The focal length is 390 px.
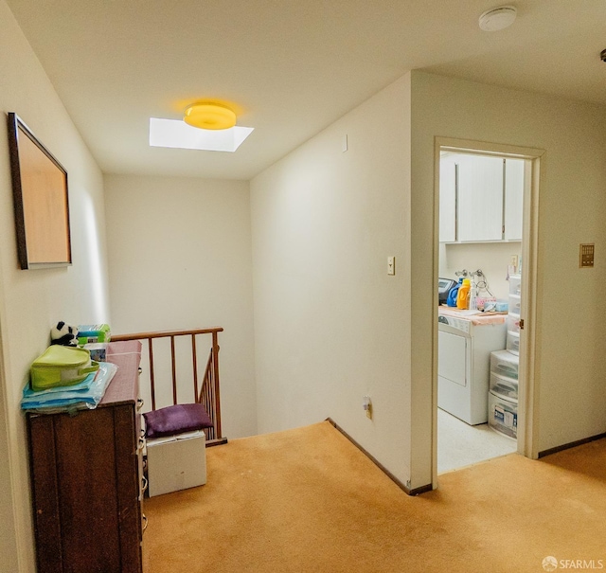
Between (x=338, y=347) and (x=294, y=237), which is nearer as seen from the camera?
(x=338, y=347)

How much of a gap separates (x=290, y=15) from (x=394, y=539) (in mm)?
2329

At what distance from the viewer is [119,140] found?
3172 mm

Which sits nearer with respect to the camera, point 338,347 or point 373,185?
point 373,185

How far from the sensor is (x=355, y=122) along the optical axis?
2.54m

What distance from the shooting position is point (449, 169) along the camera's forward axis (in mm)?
3934

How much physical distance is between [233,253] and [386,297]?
3061 millimetres

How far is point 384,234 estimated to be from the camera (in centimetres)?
230

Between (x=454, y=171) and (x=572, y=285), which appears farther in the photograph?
(x=454, y=171)

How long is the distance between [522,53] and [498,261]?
2240mm

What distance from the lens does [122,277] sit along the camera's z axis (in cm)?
455

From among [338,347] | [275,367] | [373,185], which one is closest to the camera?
[373,185]

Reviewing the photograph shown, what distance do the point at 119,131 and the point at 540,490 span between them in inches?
144

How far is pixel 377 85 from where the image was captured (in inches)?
86.7

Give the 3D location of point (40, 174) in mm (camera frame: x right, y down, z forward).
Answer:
(-1111, -472, 1659)

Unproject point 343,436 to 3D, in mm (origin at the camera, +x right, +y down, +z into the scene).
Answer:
(295, 1098, 2881)

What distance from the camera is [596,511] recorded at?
204cm

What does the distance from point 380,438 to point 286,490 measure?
0.65 meters

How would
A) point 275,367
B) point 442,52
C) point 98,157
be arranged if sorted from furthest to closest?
1. point 275,367
2. point 98,157
3. point 442,52

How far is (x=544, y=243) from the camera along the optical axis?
250 centimetres

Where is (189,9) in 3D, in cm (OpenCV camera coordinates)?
(-43, -105, 149)

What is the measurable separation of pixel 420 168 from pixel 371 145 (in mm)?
429

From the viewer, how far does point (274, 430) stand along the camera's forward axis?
4535 mm
